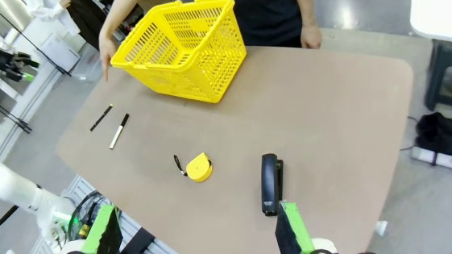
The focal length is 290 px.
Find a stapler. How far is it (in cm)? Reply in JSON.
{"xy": [271, 183], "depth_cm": 52.6}
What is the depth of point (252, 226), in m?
0.544
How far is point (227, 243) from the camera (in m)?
0.550
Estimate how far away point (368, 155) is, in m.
0.491
